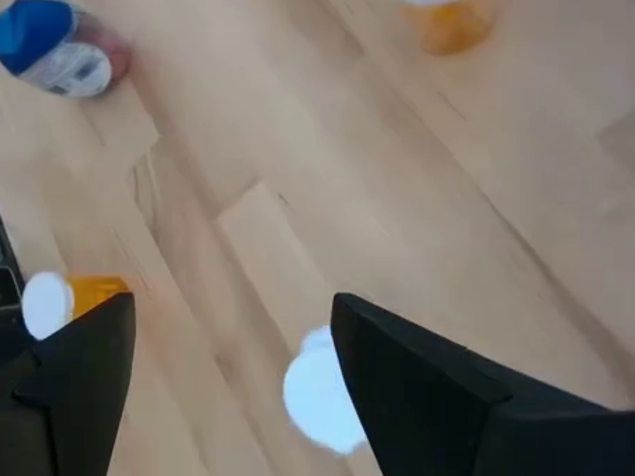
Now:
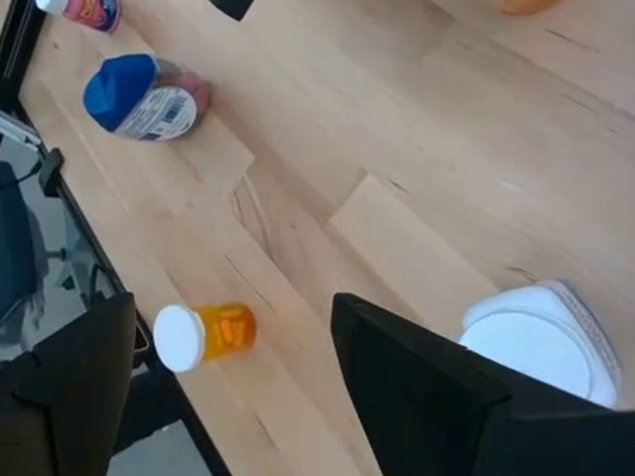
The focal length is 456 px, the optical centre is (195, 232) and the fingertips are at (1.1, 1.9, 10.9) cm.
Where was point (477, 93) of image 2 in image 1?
[370, 129]
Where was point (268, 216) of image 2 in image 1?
[162, 199]
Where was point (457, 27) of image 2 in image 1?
[366, 62]
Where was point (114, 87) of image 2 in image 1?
[23, 29]
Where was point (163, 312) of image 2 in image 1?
[36, 278]
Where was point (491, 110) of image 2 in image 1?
[376, 148]
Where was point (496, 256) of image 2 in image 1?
[351, 280]
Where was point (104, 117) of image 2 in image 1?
[8, 58]
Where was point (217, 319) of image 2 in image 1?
[93, 290]
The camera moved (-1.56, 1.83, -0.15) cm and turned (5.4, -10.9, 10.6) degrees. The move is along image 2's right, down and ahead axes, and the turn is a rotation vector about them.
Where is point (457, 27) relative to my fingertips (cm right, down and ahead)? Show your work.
In image 1: (366, 62)
Lens distortion: small
Without the rotation = (366, 62) rotated by (-5.4, 10.9, -10.6) degrees = (431, 59)
Shift in y = 59 - 27 = 32 px
Pixels from centre = 59 - 232 = -173 px
Depth = (focal length · move down - pixels from centre · move ahead) / shift = (456 · 1.83 - (-173) · (-0.15)) / 32 = (834.48 - 25.95) / 32 = 808.53 / 32 = 25.3 cm
Right of the camera ≈ 14.8 cm
Down from the camera ≈ -11.5 cm
From the fingertips = (right, down, depth) - fingertips = (14.8, -11.5, 25.3) - (1.1, 1.9, 10.9) = (13.7, -13.4, 14.4) cm
If I closed now, would that point be between the fingertips? no
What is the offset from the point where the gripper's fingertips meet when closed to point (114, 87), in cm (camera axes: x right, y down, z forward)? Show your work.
In image 1: (23, 29)
Lens distortion: small
Without the rotation = (23, 29) rotated by (-5.4, 10.9, -10.6) degrees = (93, 112)
Shift in y = 112 - 87 = 25 px
Pixels from centre = 112 - 232 = -120 px
Depth = (focal length · move down - pixels from centre · move ahead) / shift = (456 · 1.83 - (-120) · (-0.15)) / 25 = (834.48 - 18) / 25 = 816.48 / 25 = 32.7 cm
Right of the camera = (x - centre x) · depth / focal length = (114 - 195) · 32.7 / 456 = -5.8 cm
Down from the camera = (y - centre y) · depth / focal length = (87 - 232) · 32.7 / 456 = -10.4 cm
From the fingertips = (right, down, depth) - fingertips = (-5.8, -10.4, 32.7) - (1.1, 1.9, 10.9) = (-6.9, -12.3, 21.8) cm
If I closed now, would that point be between the fingertips? no
